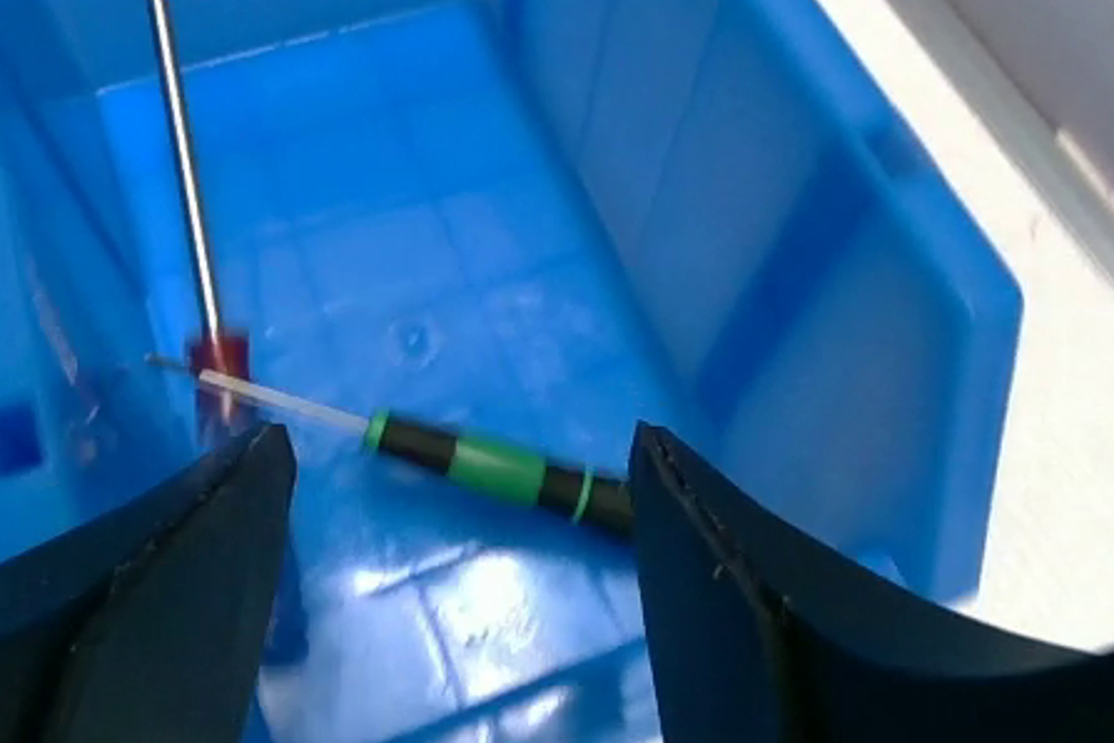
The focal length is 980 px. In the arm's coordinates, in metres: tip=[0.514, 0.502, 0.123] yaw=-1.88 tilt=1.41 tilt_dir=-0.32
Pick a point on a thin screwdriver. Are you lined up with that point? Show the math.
Thin screwdriver: pixel (502, 469)
Going straight down, the gripper lands at: (444, 605)
Error right in the image ~ 0.013 m
Error up in the image ~ 0.026 m
Image right, in the arm's axes = (cos(yaw), sin(yaw)) = (cos(-1.88), sin(-1.88)) = (-0.304, -0.953)
Image up, in the arm's axes = (-sin(yaw), cos(yaw)) = (0.953, -0.304)
Move = error right * image right + error up * image up = 0.013 * (-0.304, -0.953) + 0.026 * (0.953, -0.304) = (0.021, -0.020) m
Goal = tip + move = (0.514, 0.502) + (0.021, -0.020) = (0.535, 0.482) m
Length of the move = sqrt(0.021**2 + (-0.020)**2) = 0.029 m
Lined up (within 0.02 m)? 0.029 >= 0.02, so no
